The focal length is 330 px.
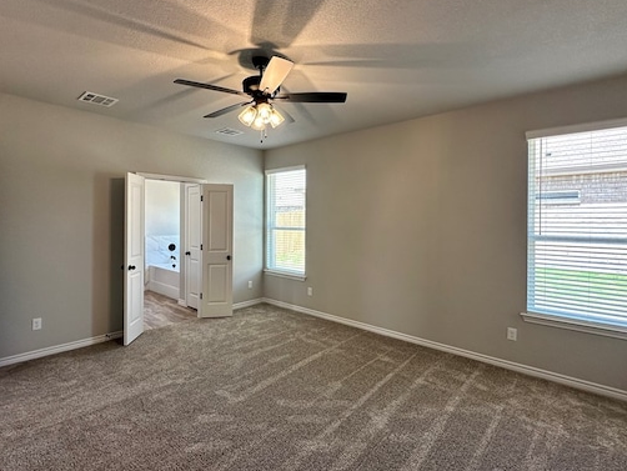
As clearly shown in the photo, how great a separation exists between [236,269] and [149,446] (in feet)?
11.3

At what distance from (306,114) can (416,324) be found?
9.40 ft

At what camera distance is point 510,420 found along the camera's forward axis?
8.92 ft

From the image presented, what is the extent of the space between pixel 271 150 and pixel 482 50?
3.84 metres

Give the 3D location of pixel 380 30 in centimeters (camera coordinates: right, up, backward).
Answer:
(42, 133, -215)

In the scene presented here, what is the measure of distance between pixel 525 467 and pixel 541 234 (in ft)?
6.82

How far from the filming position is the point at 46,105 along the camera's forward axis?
3.35m

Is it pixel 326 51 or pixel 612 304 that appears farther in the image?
pixel 612 304

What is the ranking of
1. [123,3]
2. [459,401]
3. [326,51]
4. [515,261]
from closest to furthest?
[123,3], [326,51], [459,401], [515,261]

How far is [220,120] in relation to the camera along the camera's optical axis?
406cm

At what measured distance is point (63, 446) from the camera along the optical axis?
6.97ft

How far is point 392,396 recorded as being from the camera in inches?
117

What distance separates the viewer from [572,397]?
122 inches

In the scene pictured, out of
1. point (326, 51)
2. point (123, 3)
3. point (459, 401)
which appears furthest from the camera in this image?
point (459, 401)

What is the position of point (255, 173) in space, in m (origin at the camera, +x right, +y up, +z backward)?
(-1.04, 1.11, -5.76)

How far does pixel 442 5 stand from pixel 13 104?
3.99m

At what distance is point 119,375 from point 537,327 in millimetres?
4056

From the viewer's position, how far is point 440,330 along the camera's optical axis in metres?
4.09

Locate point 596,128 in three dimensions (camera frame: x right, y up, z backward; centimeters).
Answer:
(244, 95, -309)

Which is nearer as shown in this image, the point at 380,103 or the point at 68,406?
the point at 68,406

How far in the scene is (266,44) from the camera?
89.3 inches

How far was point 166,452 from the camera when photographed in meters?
2.13

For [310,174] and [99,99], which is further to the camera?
[310,174]
